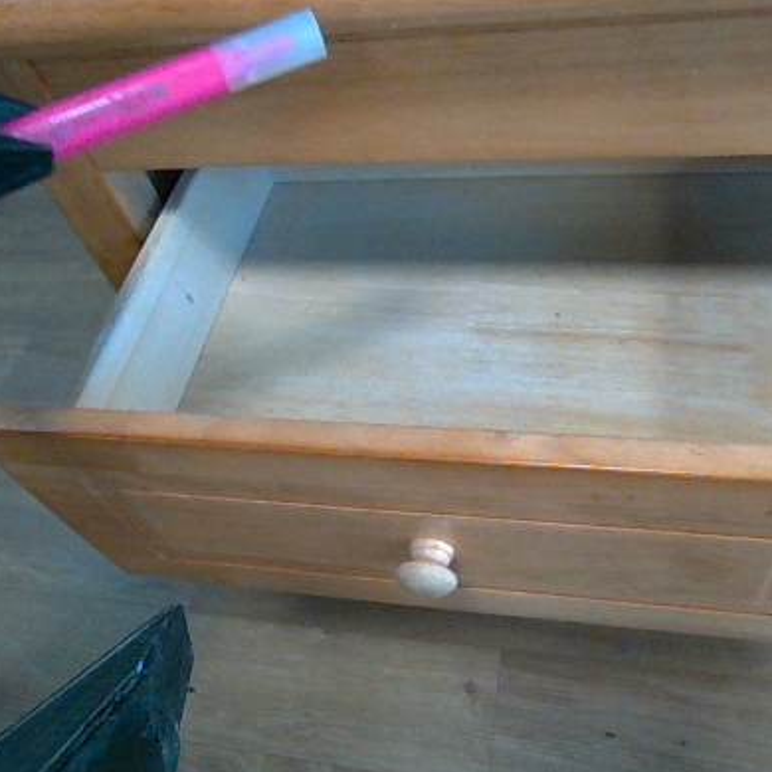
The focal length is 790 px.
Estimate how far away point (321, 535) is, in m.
0.334
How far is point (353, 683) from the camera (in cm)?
64.6
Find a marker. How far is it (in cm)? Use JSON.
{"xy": [157, 94], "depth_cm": 21.7}
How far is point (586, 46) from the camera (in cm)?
29.2
